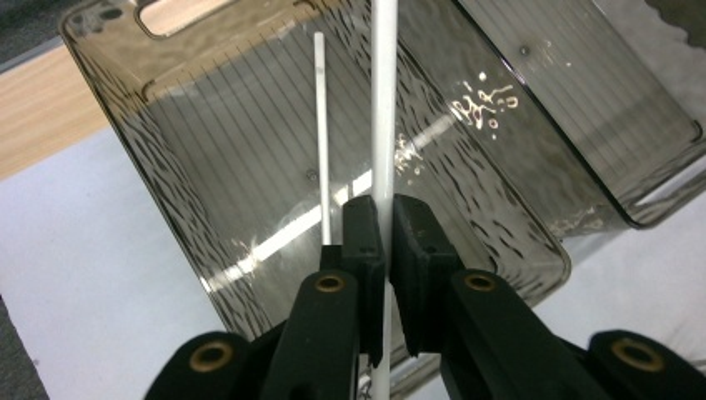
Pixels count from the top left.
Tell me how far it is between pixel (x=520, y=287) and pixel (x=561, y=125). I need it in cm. 14.0 centimeters
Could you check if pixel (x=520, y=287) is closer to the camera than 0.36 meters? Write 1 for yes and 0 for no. 1
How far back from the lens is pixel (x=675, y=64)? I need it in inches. 10.3 inches
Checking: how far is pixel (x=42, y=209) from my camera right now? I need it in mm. 249 millimeters
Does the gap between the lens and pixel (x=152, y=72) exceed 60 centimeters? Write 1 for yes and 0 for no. 0
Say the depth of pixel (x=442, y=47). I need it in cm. 23.7 centimeters
